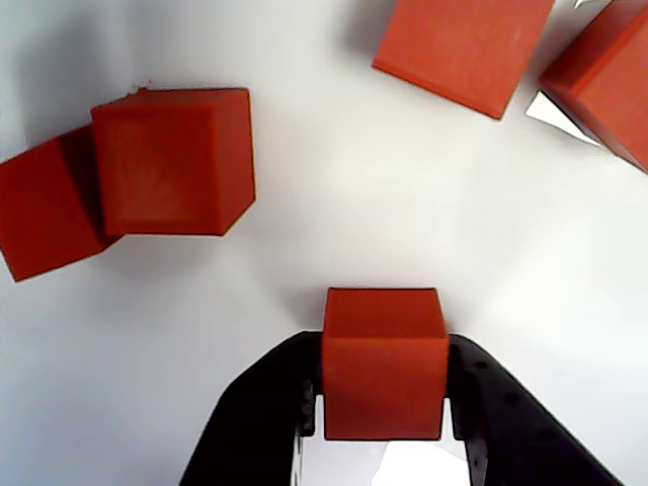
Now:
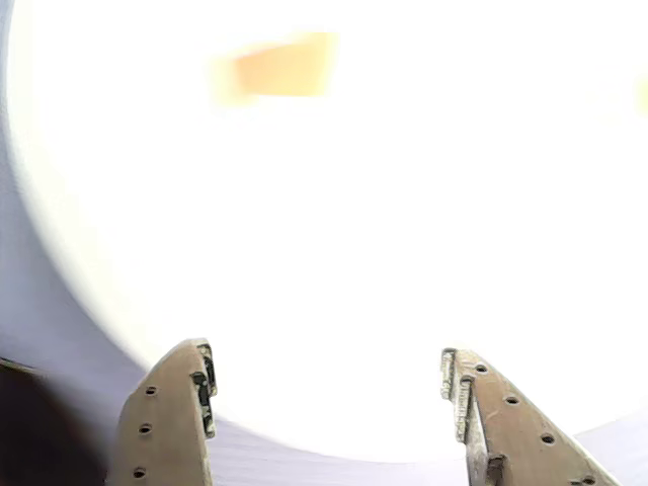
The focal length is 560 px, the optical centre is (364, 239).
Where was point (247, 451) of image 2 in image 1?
out of view
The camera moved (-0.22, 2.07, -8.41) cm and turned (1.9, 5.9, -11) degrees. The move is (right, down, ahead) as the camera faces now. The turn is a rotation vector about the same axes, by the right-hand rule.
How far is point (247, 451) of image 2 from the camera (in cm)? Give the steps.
Same point in image 1: out of view, so can't triangulate
Depth ≈ 22.2 cm
